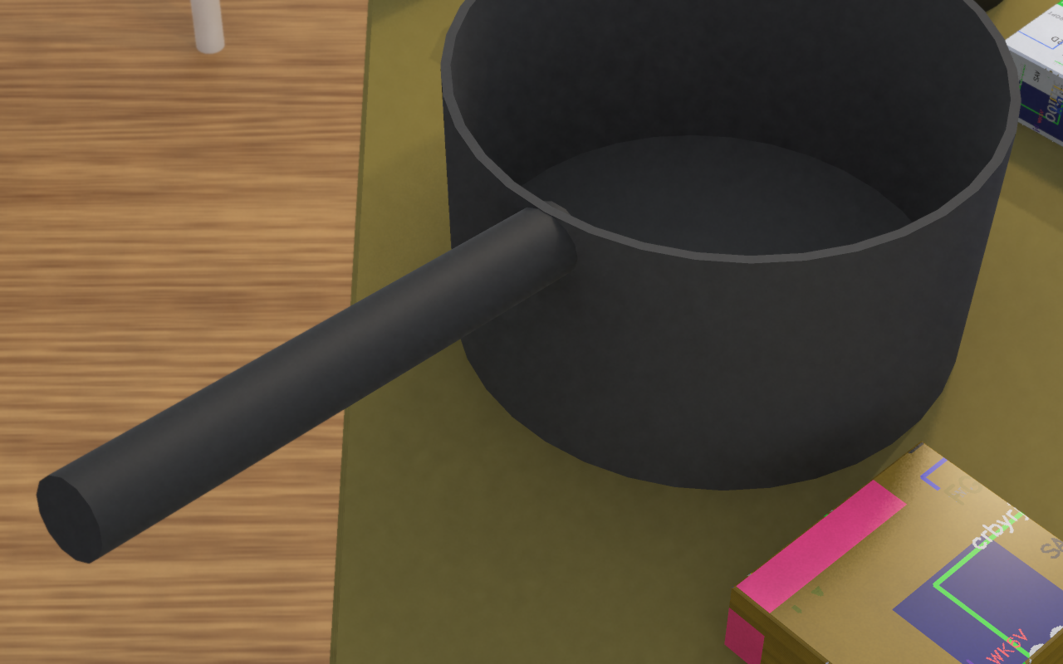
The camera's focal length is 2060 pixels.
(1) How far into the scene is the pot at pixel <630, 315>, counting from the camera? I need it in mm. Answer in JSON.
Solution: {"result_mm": 569}
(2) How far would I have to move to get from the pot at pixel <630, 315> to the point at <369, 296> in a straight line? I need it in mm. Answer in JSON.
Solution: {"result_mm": 83}
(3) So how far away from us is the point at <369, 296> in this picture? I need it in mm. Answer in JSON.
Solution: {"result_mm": 521}
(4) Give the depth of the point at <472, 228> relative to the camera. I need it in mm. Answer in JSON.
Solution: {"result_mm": 601}
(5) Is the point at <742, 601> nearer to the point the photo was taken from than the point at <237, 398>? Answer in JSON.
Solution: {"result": false}
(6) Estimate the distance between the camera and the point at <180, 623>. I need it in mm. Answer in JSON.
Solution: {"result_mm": 1556}
